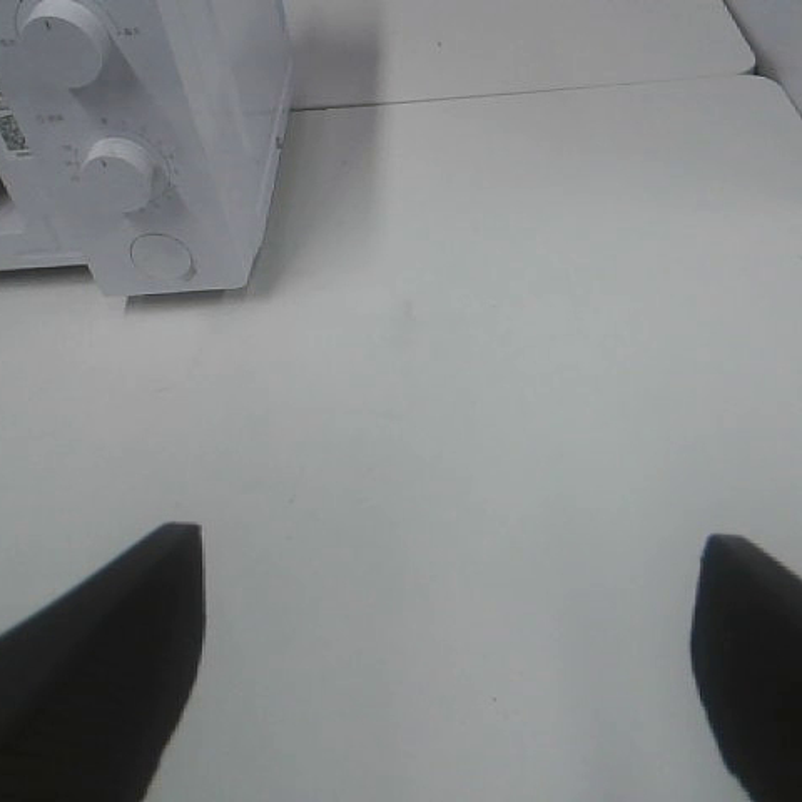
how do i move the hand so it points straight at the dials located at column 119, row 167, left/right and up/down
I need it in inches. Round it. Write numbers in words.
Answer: left: seven inches and up: one inch
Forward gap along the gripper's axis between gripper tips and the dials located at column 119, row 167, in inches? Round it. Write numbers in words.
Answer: fourteen inches
